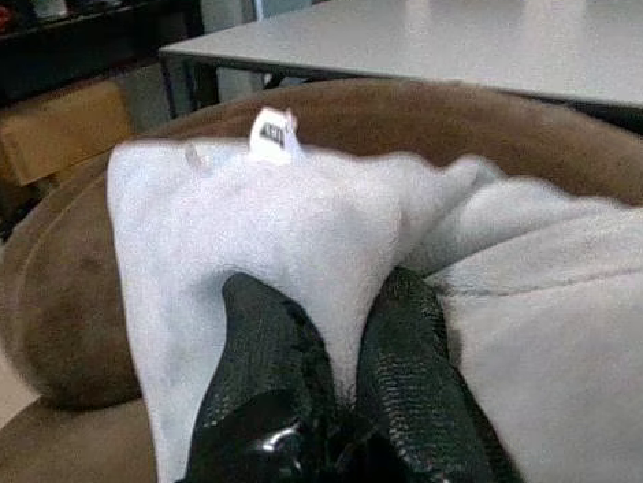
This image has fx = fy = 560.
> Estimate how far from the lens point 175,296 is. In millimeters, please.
The depth is 108 millimeters.
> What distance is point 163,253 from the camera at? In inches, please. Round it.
It's about 5 inches away.
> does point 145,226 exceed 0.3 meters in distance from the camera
No
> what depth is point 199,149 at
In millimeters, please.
The camera is 142 millimeters from point 199,149.
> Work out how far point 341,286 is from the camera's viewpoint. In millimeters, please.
Approximately 74 millimeters.
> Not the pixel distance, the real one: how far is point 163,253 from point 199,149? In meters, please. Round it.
Around 0.04 meters, point to point.
